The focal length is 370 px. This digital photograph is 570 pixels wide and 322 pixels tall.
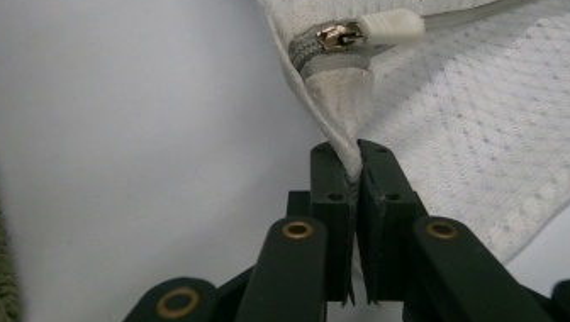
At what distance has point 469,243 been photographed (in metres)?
0.063

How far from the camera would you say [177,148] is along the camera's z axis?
13.4 centimetres

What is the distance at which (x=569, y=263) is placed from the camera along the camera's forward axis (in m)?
0.105

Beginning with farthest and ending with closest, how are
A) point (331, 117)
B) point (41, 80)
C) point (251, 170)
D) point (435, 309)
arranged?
point (41, 80), point (251, 170), point (331, 117), point (435, 309)

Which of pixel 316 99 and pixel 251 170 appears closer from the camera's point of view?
pixel 316 99

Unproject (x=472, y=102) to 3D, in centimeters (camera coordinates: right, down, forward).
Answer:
(6.5, -2.0, 12.2)

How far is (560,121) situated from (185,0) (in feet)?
0.536

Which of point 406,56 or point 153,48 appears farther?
point 153,48

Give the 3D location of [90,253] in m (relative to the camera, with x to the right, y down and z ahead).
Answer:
(-0.059, 0.028, 0.116)

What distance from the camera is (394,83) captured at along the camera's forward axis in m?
0.130

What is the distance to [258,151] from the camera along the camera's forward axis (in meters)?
0.131

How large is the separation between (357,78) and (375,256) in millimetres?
50

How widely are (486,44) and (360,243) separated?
0.361 feet

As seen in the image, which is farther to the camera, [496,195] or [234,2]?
[234,2]

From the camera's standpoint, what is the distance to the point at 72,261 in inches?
4.54

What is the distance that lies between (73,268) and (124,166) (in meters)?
0.035

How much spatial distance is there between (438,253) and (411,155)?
0.172 feet

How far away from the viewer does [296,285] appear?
57mm

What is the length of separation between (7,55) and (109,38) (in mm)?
42

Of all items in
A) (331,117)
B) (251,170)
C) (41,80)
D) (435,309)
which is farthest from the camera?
(41,80)

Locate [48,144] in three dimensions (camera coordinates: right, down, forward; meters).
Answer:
(-0.085, -0.006, 0.138)

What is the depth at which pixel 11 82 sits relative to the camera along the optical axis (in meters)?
0.155

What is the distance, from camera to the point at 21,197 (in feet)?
0.418
